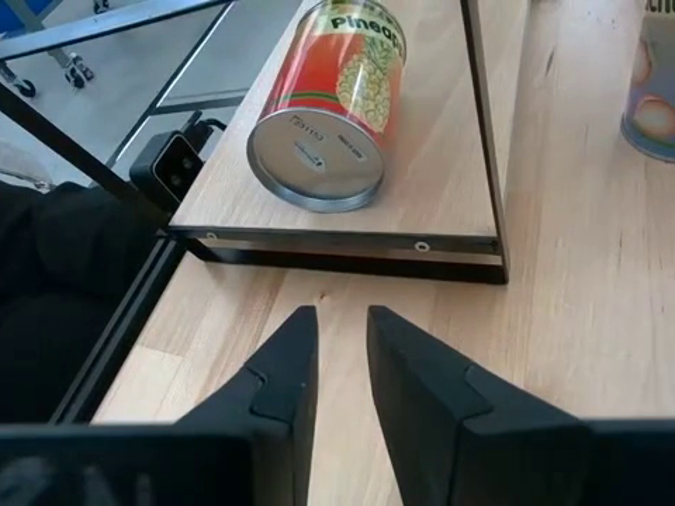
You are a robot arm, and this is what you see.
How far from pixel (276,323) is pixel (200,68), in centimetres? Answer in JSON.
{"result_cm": 246.1}
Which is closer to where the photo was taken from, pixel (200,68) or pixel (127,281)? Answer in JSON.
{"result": "pixel (127,281)"}
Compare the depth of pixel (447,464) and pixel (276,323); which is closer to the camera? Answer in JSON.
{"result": "pixel (447,464)"}
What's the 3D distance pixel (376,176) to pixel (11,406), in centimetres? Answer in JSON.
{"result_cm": 46.8}
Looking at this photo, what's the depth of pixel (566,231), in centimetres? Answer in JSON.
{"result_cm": 24.8}
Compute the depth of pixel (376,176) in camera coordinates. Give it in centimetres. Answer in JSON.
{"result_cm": 24.0}
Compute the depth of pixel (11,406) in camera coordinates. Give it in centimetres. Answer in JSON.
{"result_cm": 45.4}
